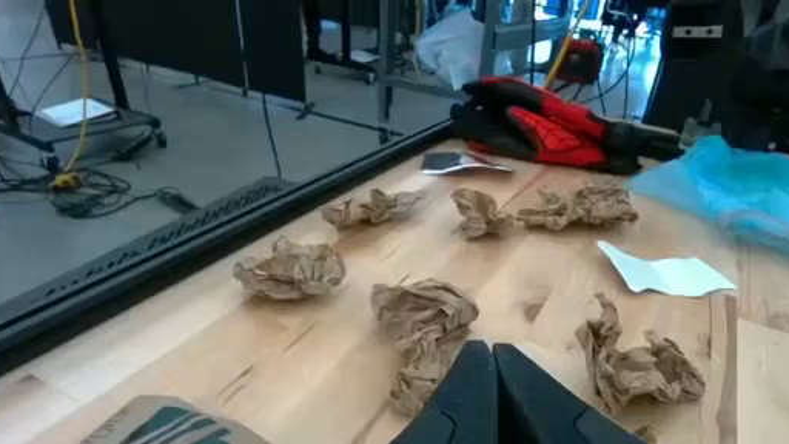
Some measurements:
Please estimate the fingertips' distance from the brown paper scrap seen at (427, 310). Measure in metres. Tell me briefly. The brown paper scrap seen at (427, 310) sits 0.196 metres from the gripper's fingertips.
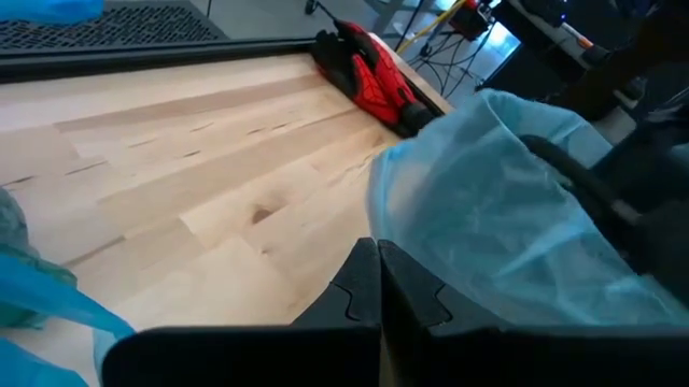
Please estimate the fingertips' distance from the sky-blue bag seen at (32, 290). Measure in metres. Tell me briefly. The sky-blue bag seen at (32, 290) sits 0.171 metres from the gripper's fingertips.
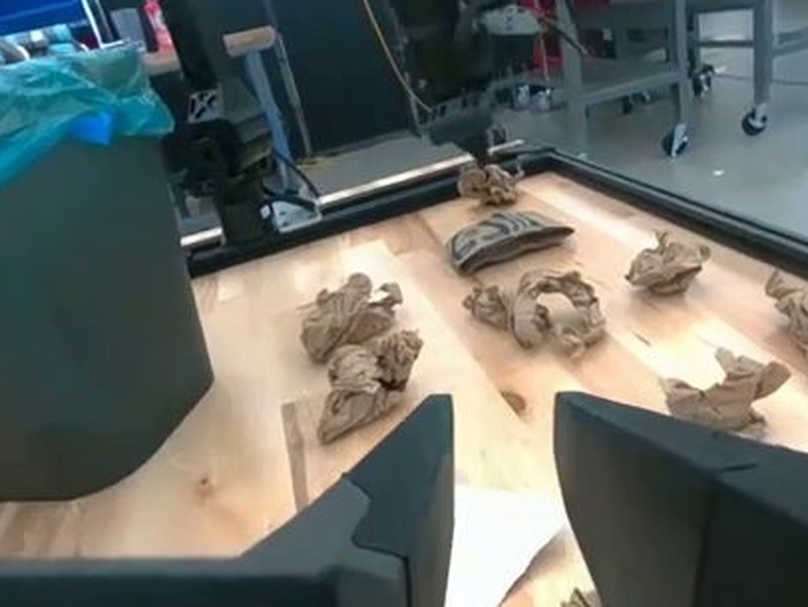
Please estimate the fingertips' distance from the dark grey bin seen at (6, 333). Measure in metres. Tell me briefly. The dark grey bin seen at (6, 333) sits 0.324 metres from the gripper's fingertips.
